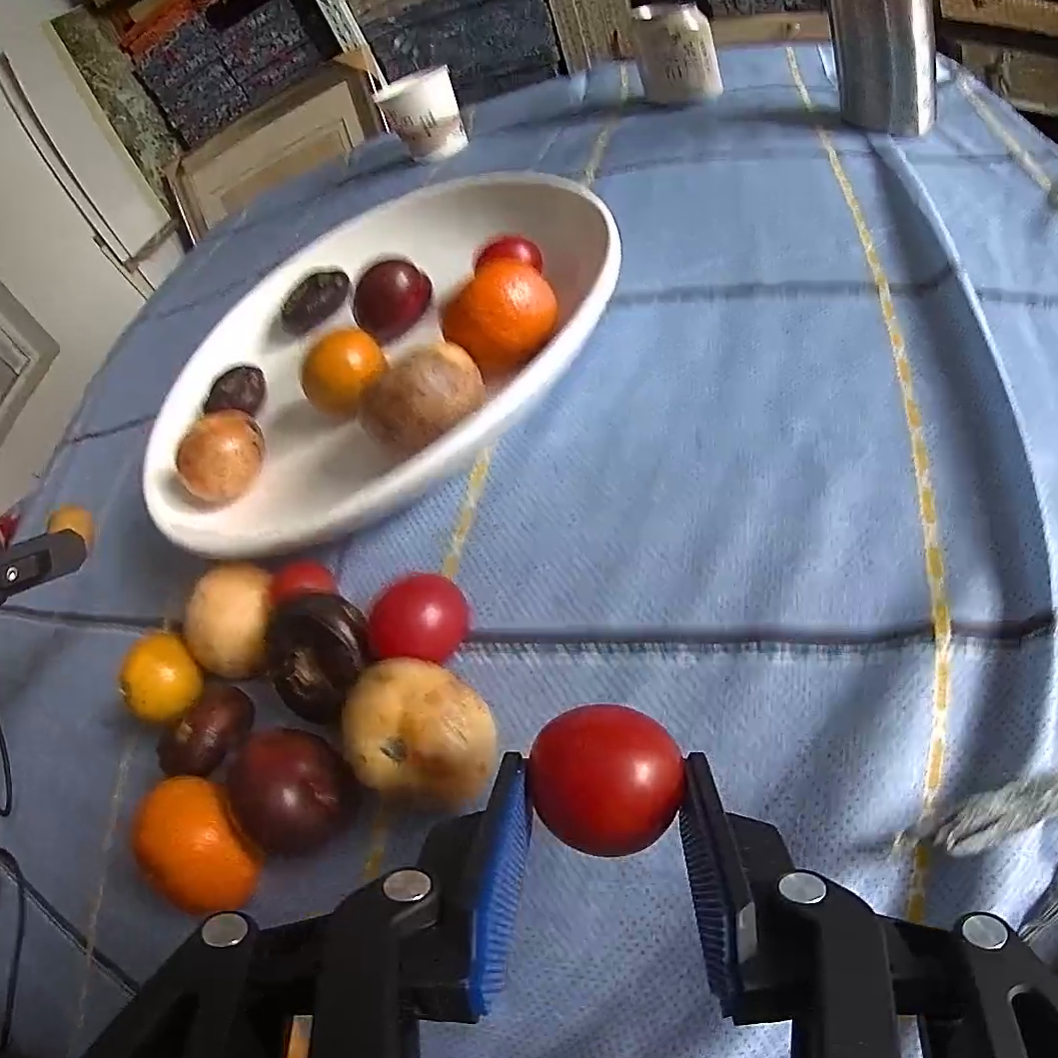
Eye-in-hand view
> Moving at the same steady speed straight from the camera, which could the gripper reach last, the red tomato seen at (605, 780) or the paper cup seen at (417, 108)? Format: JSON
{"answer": "the paper cup"}
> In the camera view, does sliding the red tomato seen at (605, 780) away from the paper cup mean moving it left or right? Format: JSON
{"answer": "right"}
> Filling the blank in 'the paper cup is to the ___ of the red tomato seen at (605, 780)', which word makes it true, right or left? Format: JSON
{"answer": "left"}
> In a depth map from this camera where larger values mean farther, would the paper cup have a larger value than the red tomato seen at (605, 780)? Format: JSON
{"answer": "yes"}
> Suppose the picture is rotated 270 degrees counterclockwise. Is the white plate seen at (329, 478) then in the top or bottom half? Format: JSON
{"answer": "top"}
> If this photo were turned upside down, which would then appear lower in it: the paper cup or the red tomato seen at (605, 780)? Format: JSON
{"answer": "the paper cup"}
